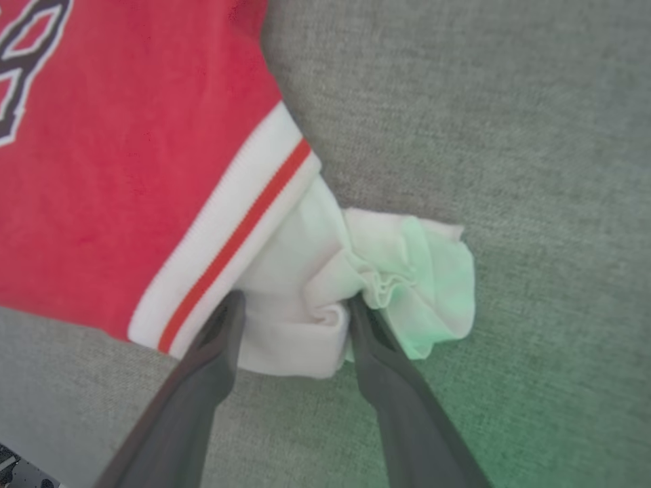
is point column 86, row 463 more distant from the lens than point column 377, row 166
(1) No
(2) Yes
2
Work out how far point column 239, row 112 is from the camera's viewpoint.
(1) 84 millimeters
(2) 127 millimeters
1
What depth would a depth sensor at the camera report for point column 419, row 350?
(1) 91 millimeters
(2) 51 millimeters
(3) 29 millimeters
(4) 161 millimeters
1
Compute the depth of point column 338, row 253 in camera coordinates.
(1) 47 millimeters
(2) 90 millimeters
2
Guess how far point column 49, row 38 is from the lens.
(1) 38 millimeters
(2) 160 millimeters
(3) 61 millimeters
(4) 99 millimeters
4
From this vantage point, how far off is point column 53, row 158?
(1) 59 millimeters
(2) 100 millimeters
2
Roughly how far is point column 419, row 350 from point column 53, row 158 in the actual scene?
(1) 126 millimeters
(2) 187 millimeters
1
